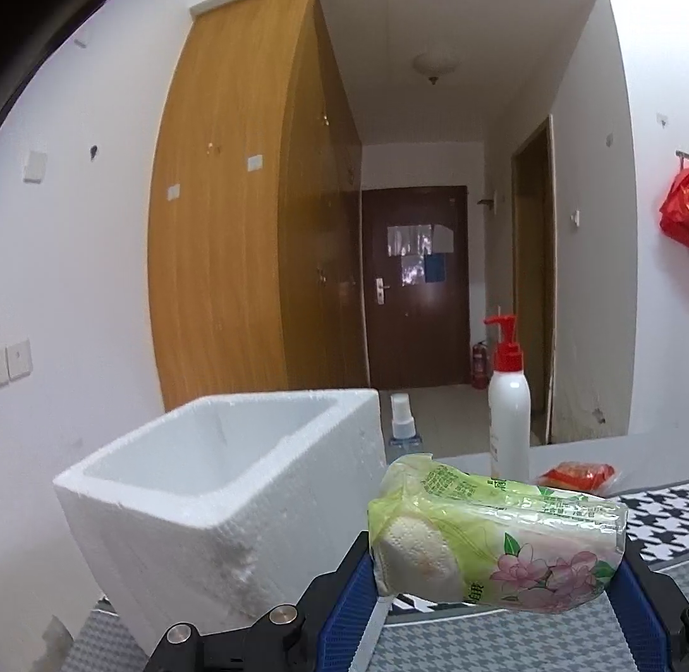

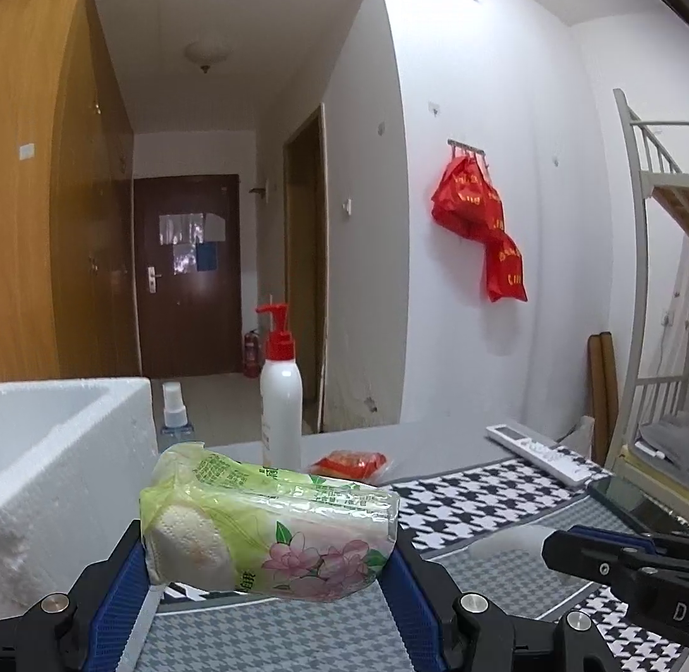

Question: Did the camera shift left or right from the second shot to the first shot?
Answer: left

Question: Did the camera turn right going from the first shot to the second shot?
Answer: yes

